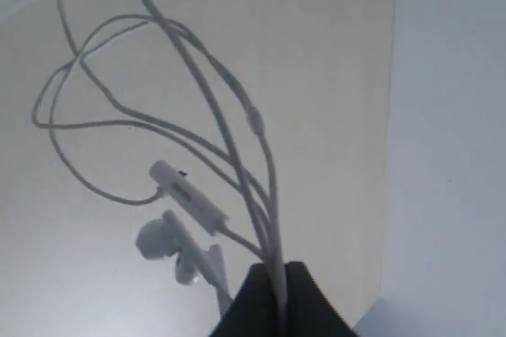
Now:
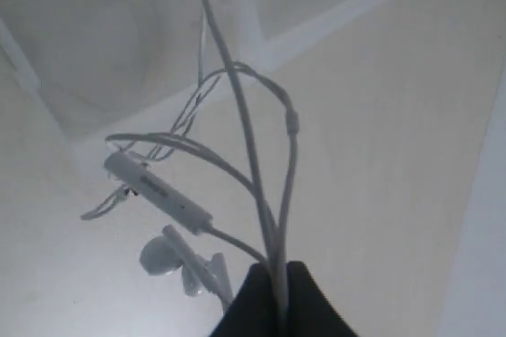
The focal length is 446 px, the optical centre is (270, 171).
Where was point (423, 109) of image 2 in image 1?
[315, 25]
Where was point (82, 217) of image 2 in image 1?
out of view
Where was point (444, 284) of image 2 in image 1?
[382, 213]
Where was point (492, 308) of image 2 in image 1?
[426, 228]
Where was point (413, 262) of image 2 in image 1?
[341, 192]
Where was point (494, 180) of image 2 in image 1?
[408, 99]
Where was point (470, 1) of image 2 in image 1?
out of view
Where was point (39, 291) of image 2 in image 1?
out of view
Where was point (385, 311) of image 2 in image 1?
[323, 245]
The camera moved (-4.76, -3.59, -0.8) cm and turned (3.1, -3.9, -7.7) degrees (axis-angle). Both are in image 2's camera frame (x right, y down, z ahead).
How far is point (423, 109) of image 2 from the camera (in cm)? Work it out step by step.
In image 1: (315, 25)
Lens distortion: small
With the camera's turn undone = (315, 25) rotated by (-3.1, 3.9, 7.7) degrees = (362, 59)
Shift in x = 362 - 423 = -61 px
Pixels from centre = 362 - 270 = 92 px
Depth = (focal length × move right - pixels from centre × move ahead) / shift = (446 × (-4.76) - 92 × (-0.8)) / (-61) = (-2122.96 - (-73.6)) / (-61) = -2049.36 / (-61) = 33.6 cm
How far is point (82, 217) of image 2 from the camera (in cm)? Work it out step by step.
In image 1: out of view, so can't triangulate
Depth by eye ≈ 20.5 cm
